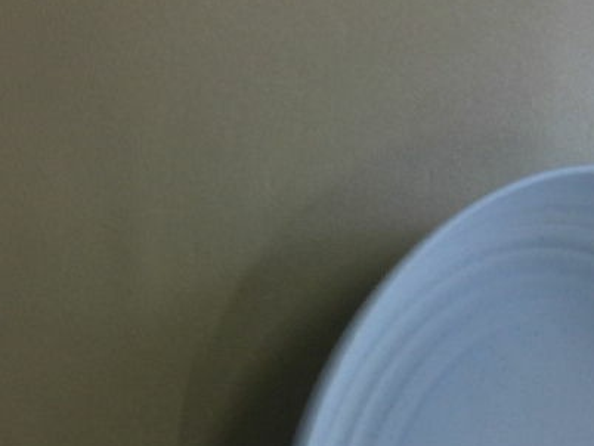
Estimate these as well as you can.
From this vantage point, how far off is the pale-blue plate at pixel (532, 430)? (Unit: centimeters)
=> 21.9
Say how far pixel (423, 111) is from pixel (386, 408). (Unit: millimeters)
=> 91
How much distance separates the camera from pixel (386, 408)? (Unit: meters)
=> 0.190
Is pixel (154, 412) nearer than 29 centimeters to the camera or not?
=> Yes.
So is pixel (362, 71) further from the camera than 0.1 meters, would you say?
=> Yes.
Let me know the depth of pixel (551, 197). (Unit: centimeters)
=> 20.3
